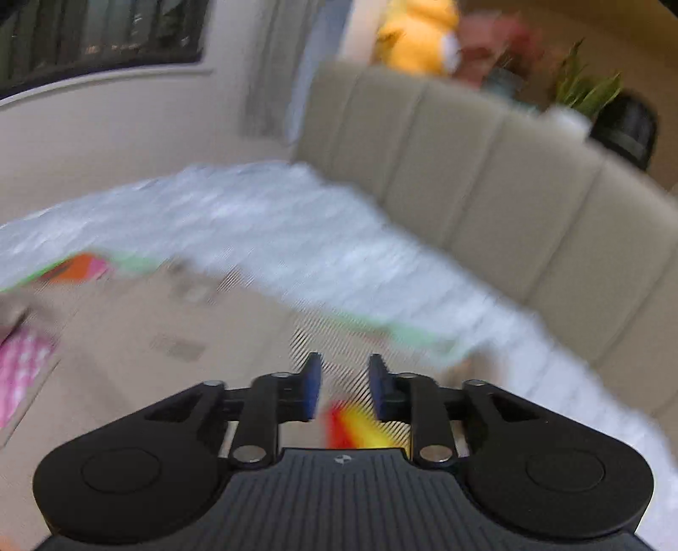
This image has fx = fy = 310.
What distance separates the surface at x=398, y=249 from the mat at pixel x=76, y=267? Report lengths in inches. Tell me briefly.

Straight line: 21.6 in.

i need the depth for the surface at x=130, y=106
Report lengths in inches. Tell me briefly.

The camera is 39.7 in from the surface at x=130, y=106.

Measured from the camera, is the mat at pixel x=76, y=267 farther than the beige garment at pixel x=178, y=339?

Yes

